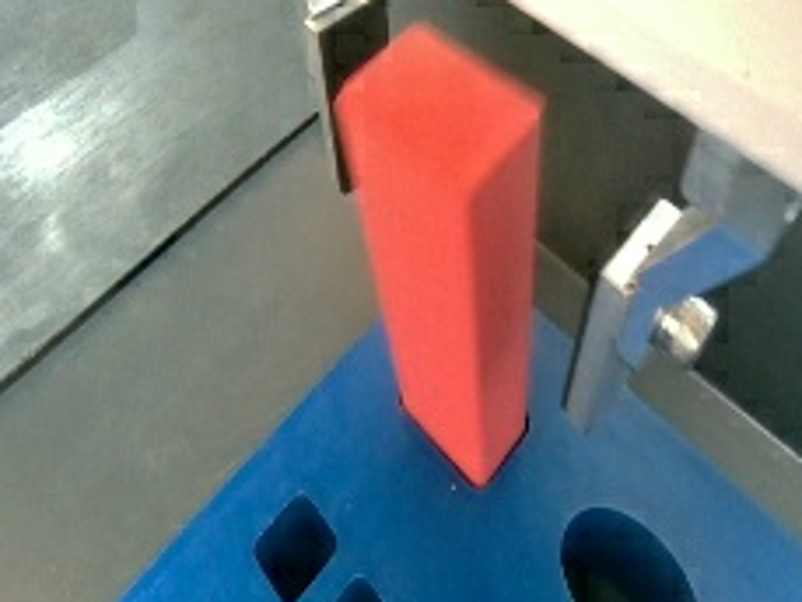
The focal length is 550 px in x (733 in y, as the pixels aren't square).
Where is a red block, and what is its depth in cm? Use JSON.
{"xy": [439, 141], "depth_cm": 11.5}
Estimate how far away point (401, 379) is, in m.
0.19
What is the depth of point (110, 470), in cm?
26.2
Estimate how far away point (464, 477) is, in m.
0.19
